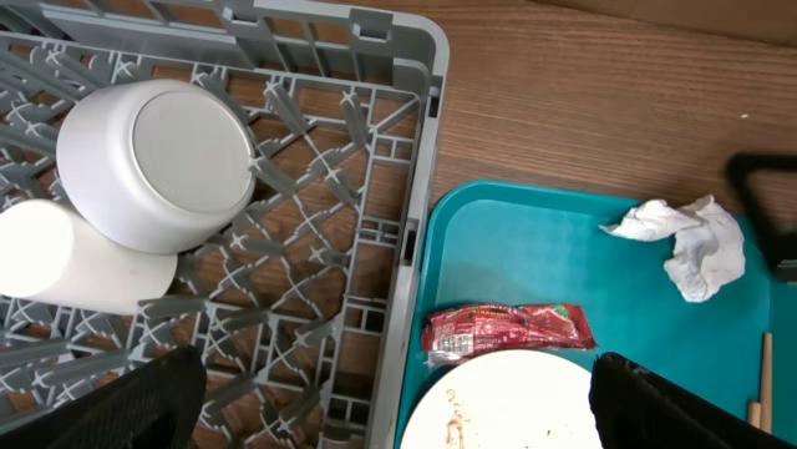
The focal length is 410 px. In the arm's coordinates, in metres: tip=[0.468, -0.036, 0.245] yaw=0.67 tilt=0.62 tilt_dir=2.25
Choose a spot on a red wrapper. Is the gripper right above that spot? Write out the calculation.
Red wrapper: pixel (471, 331)
Where the gripper would land: (398, 321)
Gap right in the image ≈ 0.055 m
Gap up in the image ≈ -0.012 m
Image right, in the arm's axes = (cos(yaw), sin(yaw)) = (cos(0.67), sin(0.67)) = (0.784, 0.621)
Image up, in the arm's axes = (-sin(yaw), cos(yaw)) = (-0.621, 0.784)
Move = gap right · image right + gap up · image up = 0.055 · (0.784, 0.621) + (-0.012) · (-0.621, 0.784) = (0.051, 0.025) m
Goal = tip + move = (0.468, -0.036) + (0.051, 0.025) = (0.519, -0.011) m
Distance to move = √(0.051² + 0.025²) = 0.057 m
Lined up (within 0.02 m)? 0.057 ≥ 0.02, so no
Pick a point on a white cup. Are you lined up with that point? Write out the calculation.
White cup: pixel (153, 151)
Where the gripper would land: (398, 321)
Gap right in the image ≈ -0.145 m
Gap up in the image ≈ 0.097 m
Image right, in the arm's axes = (cos(yaw), sin(yaw)) = (cos(0.67), sin(0.67)) = (0.784, 0.621)
Image up, in the arm's axes = (-sin(yaw), cos(yaw)) = (-0.621, 0.784)
Move = gap right · image right + gap up · image up = -0.145 · (0.784, 0.621) + 0.097 · (-0.621, 0.784) = (-0.174, -0.014) m
Goal = tip + move = (0.468, -0.036) + (-0.174, -0.014) = (0.294, -0.050) m
Distance to move = √((-0.174)² + (-0.014)²) = 0.175 m
Lined up (within 0.02 m)? 0.175 ≥ 0.02, so no
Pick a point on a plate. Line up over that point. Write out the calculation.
Plate: pixel (507, 403)
Where the gripper would land: (398, 321)
Gap right in the image ≈ 0.085 m
Gap up in the image ≈ -0.068 m
Image right, in the arm's axes = (cos(yaw), sin(yaw)) = (cos(0.67), sin(0.67)) = (0.784, 0.621)
Image up, in the arm's axes = (-sin(yaw), cos(yaw)) = (-0.621, 0.784)
Move = gap right · image right + gap up · image up = 0.085 · (0.784, 0.621) + (-0.068) · (-0.621, 0.784) = (0.109, -0.001) m
Goal = tip + move = (0.468, -0.036) + (0.109, -0.001) = (0.577, -0.037) m
Distance to move = √(0.109² + (-0.001)²) = 0.109 m
Lined up before moving (within 0.02 m)? 0.109 ≥ 0.02, so no
